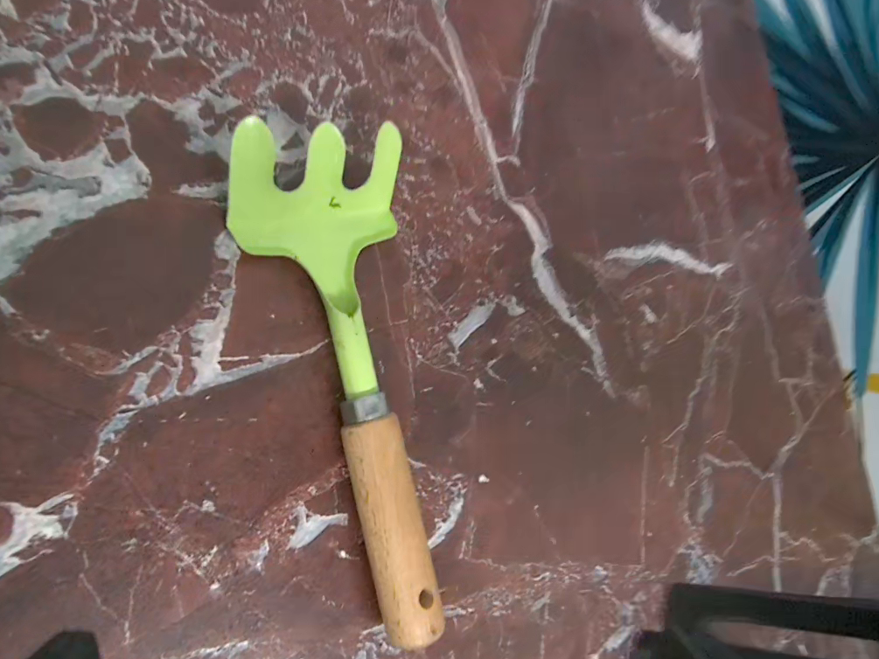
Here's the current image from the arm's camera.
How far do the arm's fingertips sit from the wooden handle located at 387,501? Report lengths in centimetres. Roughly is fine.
12
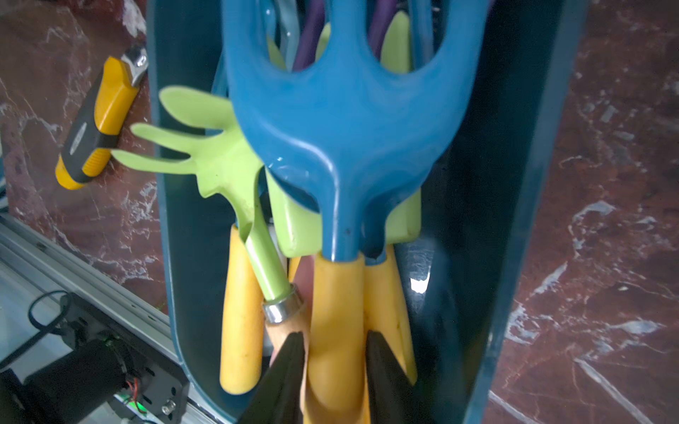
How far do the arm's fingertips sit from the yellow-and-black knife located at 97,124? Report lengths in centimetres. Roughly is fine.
26
